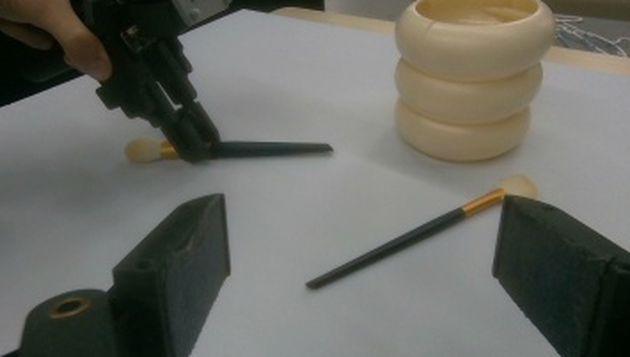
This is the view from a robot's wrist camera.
1. Is the surface at (268, 230) farther from the camera than the surface at (584, 276)? Yes or no?
Yes.
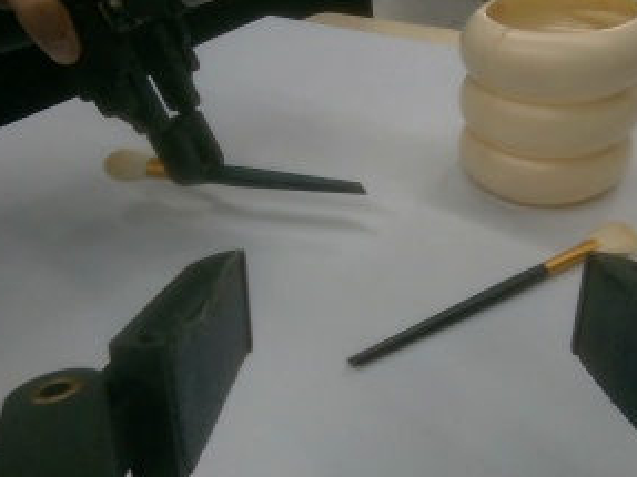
2. Is the surface at (340, 58) farther from the camera than the surface at (420, 391)? Yes or no?
Yes.
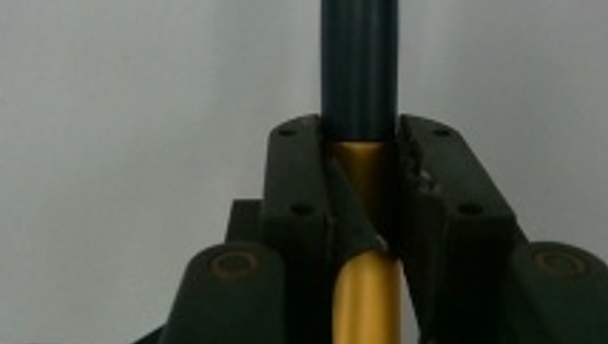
3. Is the surface at (83, 262) farther from the camera than the surface at (507, 319)? Yes or no?
Yes.
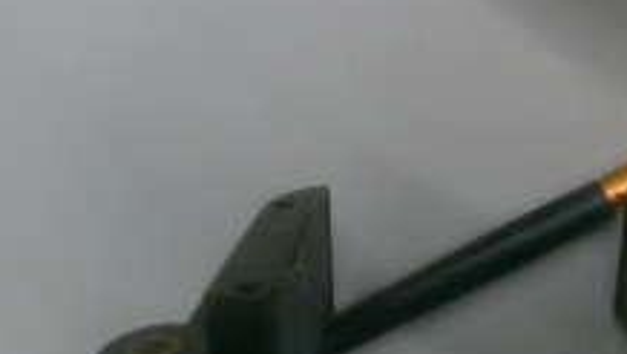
4. Is the surface at (599, 182) farther from the camera than the surface at (245, 4)? Yes or no?
No.
